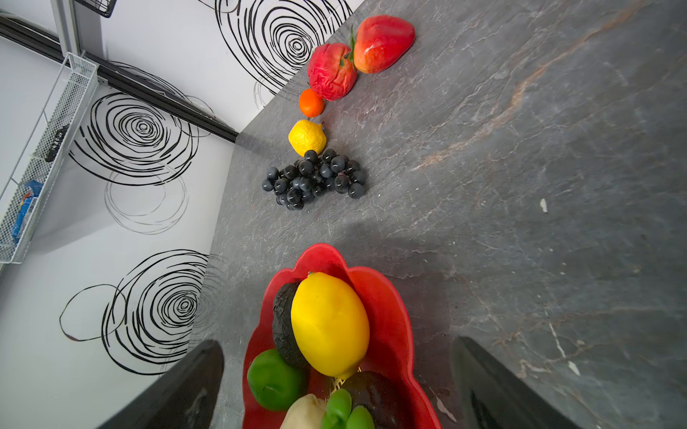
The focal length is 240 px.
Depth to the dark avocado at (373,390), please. 17.2 cm
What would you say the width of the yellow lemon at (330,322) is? 7.4 cm
